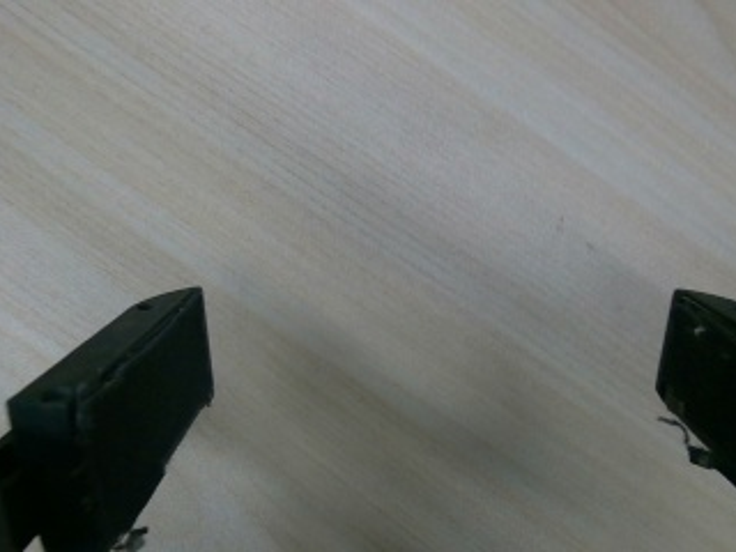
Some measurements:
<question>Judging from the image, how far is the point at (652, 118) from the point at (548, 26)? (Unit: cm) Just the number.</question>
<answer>3.9</answer>
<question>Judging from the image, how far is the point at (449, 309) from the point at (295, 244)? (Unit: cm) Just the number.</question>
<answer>4.2</answer>
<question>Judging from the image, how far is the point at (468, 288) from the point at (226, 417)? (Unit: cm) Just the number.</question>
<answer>6.7</answer>
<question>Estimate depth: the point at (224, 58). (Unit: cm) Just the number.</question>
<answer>13.3</answer>
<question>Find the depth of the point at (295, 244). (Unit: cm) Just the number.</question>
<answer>12.7</answer>
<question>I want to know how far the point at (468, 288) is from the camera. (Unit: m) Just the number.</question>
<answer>0.127</answer>
